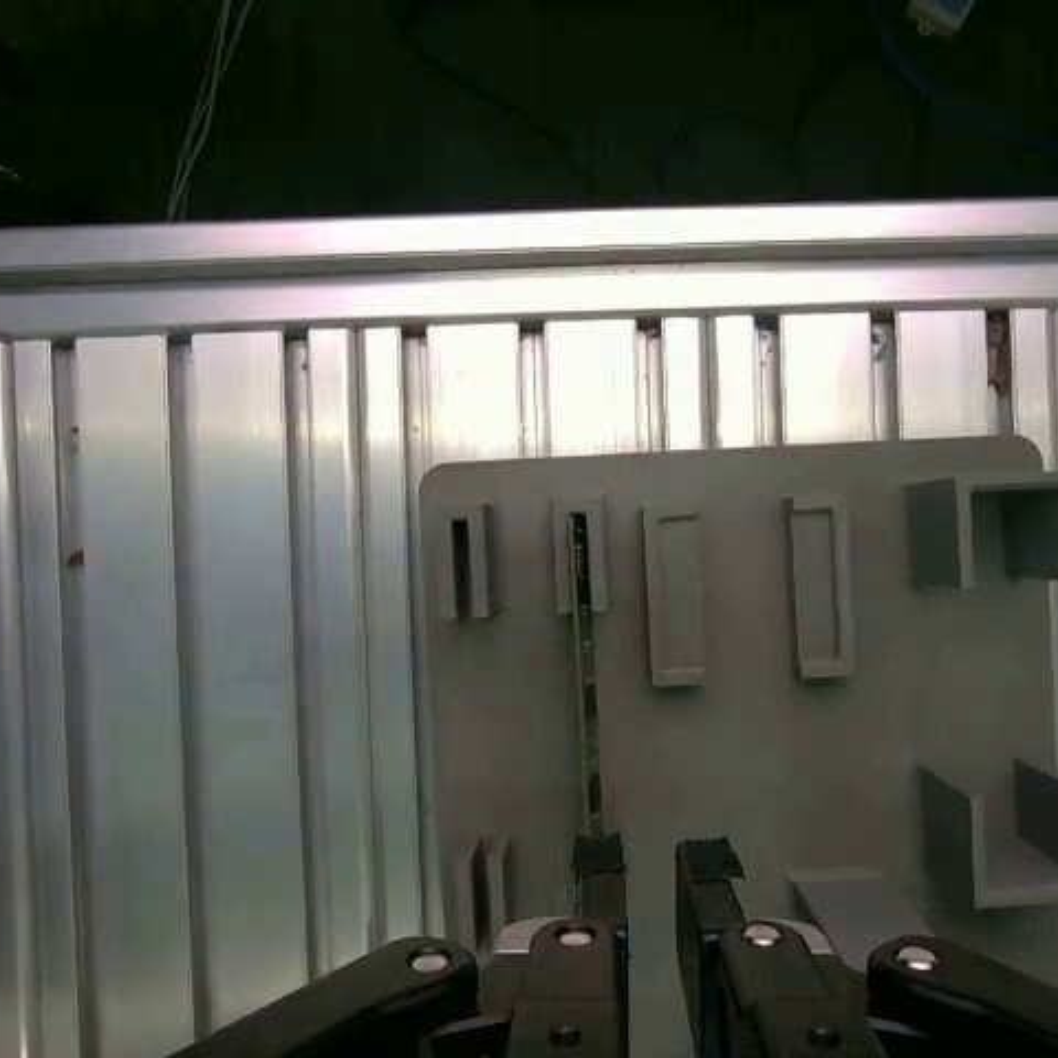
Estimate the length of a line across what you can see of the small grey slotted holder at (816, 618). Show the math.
Physical size ≈ 20.7 cm
Edges: (433, 764), (1054, 733)
Apparent size = √((1054 - 433)² + (764 - 733)²) = 622 px
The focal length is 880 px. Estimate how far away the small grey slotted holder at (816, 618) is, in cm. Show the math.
Distance from the camera = focal length × physical size / apparent size = 880 × 20.7 / 622 = 29.3 cm
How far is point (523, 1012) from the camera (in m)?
0.093
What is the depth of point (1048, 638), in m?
0.290
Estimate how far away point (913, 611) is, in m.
0.289
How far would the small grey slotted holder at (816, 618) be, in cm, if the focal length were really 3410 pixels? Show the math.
Distance from the camera = focal length × physical size / apparent size = 3410 × 20.7 / 622 = 113.5 cm
